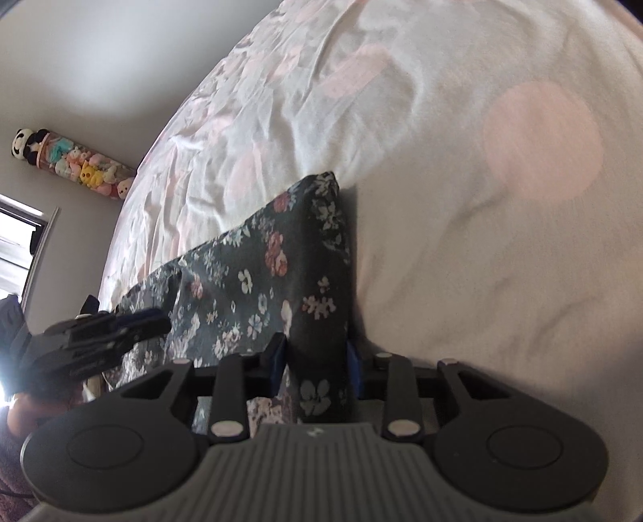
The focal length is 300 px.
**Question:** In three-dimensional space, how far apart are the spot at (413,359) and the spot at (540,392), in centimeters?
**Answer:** approximately 6.2 cm

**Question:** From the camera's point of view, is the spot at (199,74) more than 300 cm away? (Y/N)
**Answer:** N

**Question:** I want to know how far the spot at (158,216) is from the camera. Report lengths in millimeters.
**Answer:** approximately 504 mm

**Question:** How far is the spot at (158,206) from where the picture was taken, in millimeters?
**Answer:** approximately 536 mm

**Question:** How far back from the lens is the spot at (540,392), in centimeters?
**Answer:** approximately 8.6 cm

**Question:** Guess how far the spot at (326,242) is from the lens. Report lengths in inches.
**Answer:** approximately 6.4 in

